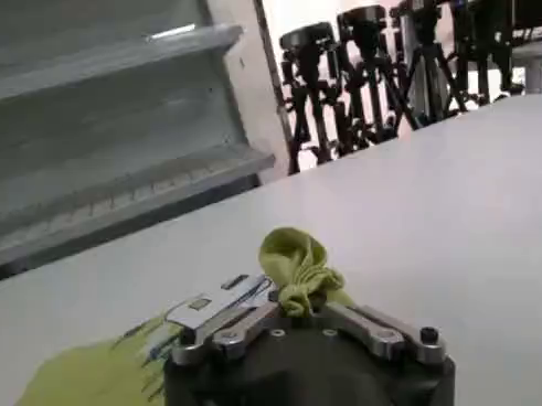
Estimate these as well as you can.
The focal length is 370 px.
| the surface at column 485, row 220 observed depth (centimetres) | 34.9 |
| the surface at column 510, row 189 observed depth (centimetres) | 39.2 |
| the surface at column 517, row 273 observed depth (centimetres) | 26.9 |
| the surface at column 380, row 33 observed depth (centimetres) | 135.5 |
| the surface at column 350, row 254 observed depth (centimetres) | 35.2 |
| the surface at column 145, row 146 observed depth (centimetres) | 129.2 |
